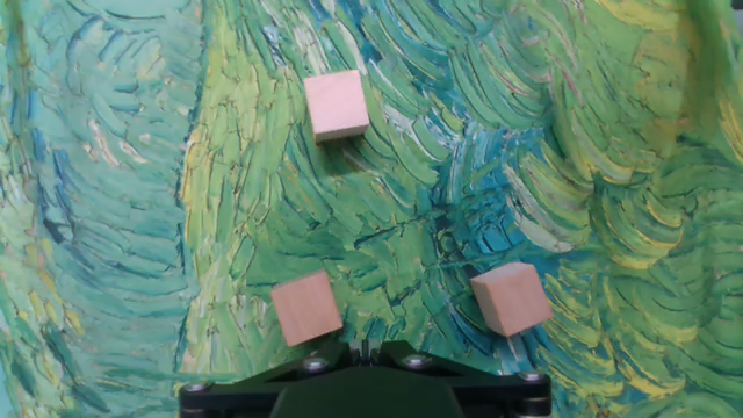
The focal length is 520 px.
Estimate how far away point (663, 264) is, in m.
0.323
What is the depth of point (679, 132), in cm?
32.9
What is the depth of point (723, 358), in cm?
32.3
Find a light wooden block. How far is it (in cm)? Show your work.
Position in the image: (303, 297)
Endpoints: (297, 280), (316, 337)
Size in the image = √((316 - 297)² + (337 - 280)²) = 60 px
Real size ≈ 3.1 cm
Depth = focal length · real size / size in the image = 520 · 3.1 / 60 = 26.9 cm
